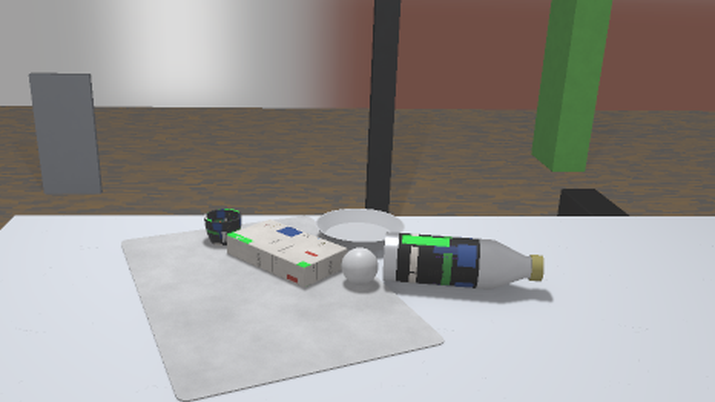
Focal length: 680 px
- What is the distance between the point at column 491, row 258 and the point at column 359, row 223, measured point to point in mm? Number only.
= 246
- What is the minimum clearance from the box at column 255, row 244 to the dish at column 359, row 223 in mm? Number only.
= 21
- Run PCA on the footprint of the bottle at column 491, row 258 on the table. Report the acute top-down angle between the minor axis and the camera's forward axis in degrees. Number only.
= 6
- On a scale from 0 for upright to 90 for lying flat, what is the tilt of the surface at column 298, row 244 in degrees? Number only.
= 90
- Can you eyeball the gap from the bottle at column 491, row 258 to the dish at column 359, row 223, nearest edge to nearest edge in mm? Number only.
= 33
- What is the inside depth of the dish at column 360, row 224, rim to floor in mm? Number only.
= 16
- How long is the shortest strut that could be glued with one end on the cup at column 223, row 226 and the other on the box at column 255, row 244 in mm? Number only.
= 12
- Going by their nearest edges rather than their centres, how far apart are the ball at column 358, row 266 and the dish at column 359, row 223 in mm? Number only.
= 50
